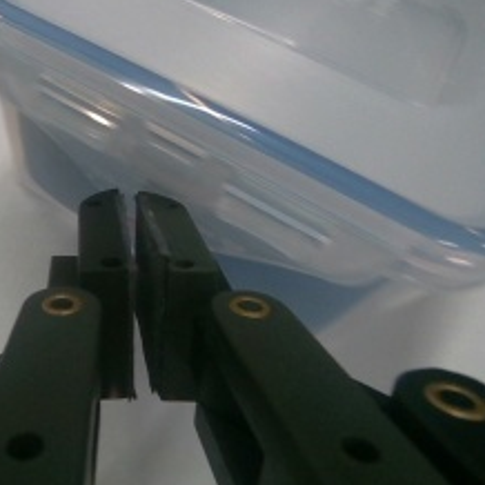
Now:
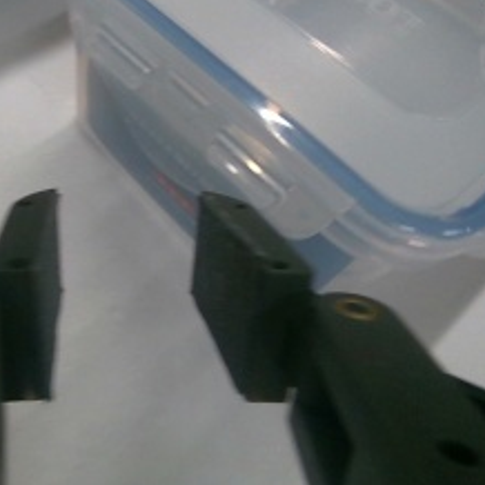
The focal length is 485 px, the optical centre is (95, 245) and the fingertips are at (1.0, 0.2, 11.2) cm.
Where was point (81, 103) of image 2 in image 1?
[18, 158]
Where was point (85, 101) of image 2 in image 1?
[23, 155]
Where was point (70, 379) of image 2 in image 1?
out of view
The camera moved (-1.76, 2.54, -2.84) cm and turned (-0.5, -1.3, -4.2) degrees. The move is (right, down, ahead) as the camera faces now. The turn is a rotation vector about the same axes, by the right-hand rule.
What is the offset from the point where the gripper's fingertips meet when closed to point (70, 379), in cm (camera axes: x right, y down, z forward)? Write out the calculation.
In image 1: out of view, so can't triangulate
Depth ≈ 13.7 cm
Right of the camera = (x - centre x) · depth / focal length = (70 - 95) · 13.7 / 485 = -0.7 cm
Down from the camera = (y - centre y) · depth / focal length = (379 - 245) · 13.7 / 485 = 3.8 cm
Offset = (right, down, depth) - fingertips = (-0.7, 3.8, 13.7) - (1.0, 0.2, 11.2) = (-1.7, 3.6, 2.5) cm
Between the fingers? no
